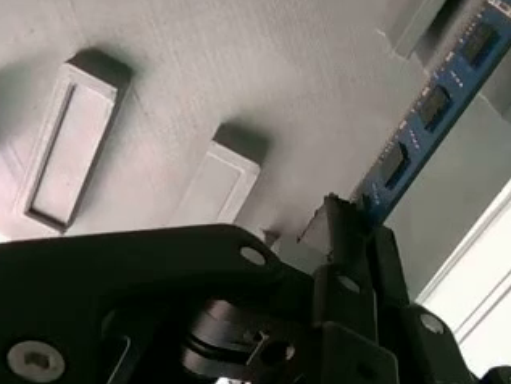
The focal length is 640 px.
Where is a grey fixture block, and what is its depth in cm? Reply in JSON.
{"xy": [91, 86], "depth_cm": 18.4}
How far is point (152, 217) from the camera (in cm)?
21.9
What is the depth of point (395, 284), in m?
0.139
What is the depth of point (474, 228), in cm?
22.3
